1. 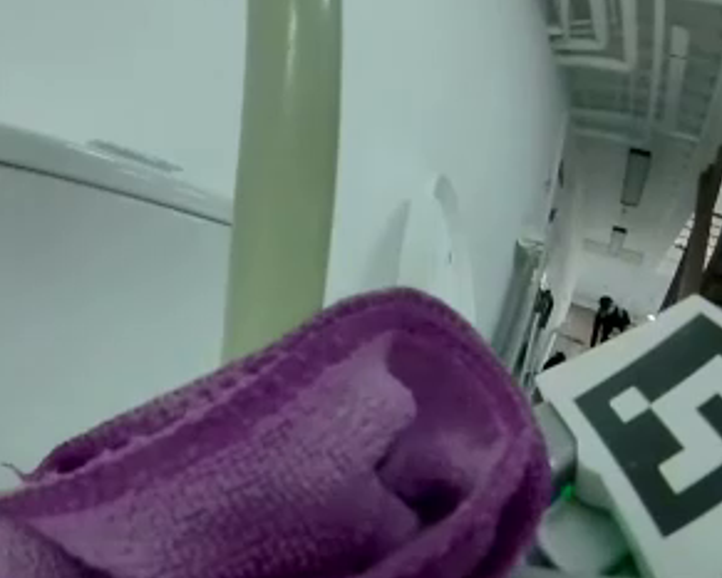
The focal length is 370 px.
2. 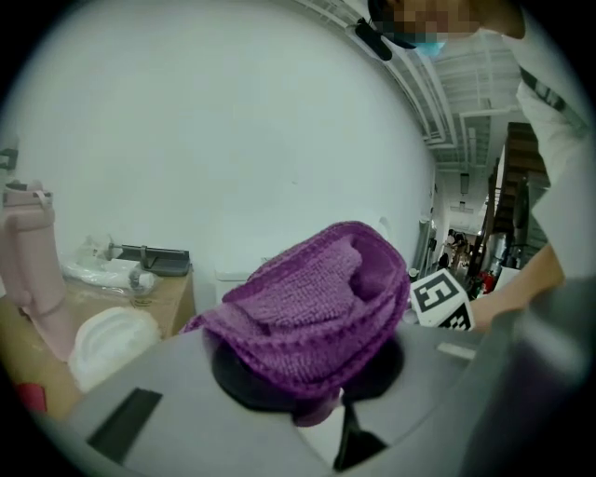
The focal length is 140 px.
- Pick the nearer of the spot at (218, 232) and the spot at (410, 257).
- The spot at (218, 232).
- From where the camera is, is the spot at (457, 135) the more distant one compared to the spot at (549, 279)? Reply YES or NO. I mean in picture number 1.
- NO.
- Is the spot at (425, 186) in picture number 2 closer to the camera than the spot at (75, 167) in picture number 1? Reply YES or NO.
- NO.
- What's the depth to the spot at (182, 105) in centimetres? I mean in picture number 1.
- Around 48.5 centimeters.
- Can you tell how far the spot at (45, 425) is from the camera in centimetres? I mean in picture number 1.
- Around 21.6 centimeters.
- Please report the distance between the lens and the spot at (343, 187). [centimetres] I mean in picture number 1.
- Around 82.2 centimeters.
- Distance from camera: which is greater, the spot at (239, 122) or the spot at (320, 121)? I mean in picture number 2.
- The spot at (320, 121).
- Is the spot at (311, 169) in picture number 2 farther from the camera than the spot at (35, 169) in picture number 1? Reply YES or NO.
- YES.
